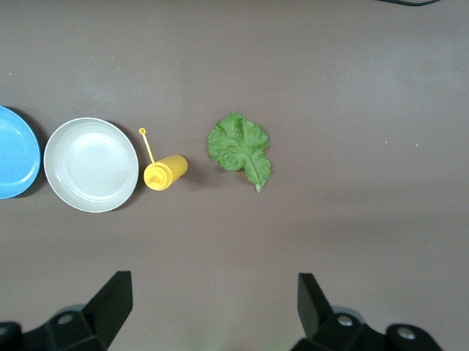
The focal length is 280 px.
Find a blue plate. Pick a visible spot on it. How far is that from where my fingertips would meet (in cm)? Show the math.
Where the fingertips would meet: pixel (217, 279), depth ≈ 16.4 cm
Blue plate: pixel (20, 151), depth ≈ 58.4 cm
Forward = object depth - fingertip depth = 58.4 - 16.4 = 42.0 cm
Right of the fingertips ≈ -43.9 cm
Down from the fingertips ≈ -11.2 cm
Distance = √(forward² + right² + down²) = √(42.0² + (-43.9)² + (-11.2)²) = 61.8 cm
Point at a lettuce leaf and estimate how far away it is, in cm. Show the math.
Location: (237, 142)
Edges: (214, 128), (270, 167)
Size in the image = √((270 - 214)² + (167 - 128)²) = 68 px
Real size ≈ 14.1 cm
Distance = focal length × real size / size in the image = 280 × 14.1 / 68 = 58.1 cm
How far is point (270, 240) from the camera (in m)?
0.626
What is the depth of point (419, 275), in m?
0.633
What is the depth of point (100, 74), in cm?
57.2
